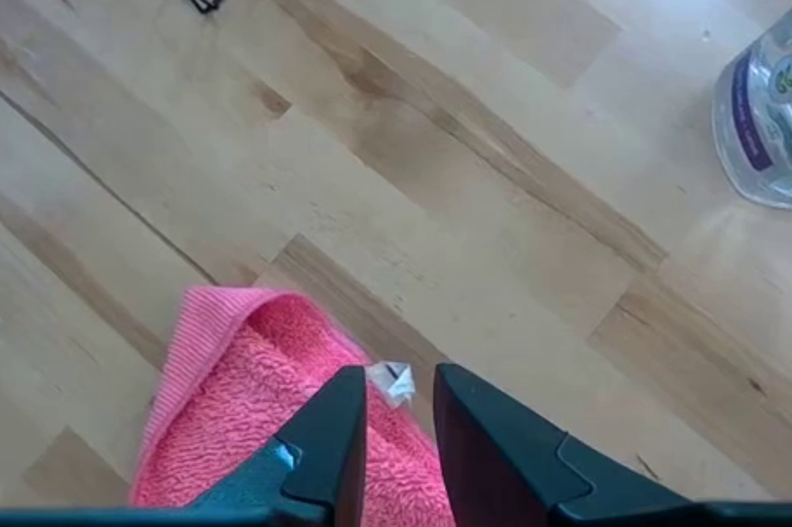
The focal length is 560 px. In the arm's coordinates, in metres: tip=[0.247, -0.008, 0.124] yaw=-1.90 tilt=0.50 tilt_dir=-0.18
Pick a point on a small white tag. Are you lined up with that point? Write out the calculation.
Small white tag: at (394, 380)
Spot straight below the gripper: (408, 385)
Offset right in the image: about -0.006 m
Offset up in the image: about 0.001 m
Image right, in the arm's axes = (cos(yaw), sin(yaw)) = (cos(-1.90), sin(-1.90)) = (-0.323, -0.946)
Image up, in the arm's axes = (-sin(yaw), cos(yaw)) = (0.946, -0.323)
Move = offset right * image right + offset up * image up = -0.006 * (-0.323, -0.946) + 0.001 * (0.946, -0.323) = (0.003, 0.005) m
Target = tip + move = (0.247, -0.008) + (0.003, 0.005) = (0.250, -0.003) m
Distance to move = sqrt(0.003^2 + 0.005^2) = 0.006 m
Lined up (within 0.02 m)? 0.006 < 0.02, so yes
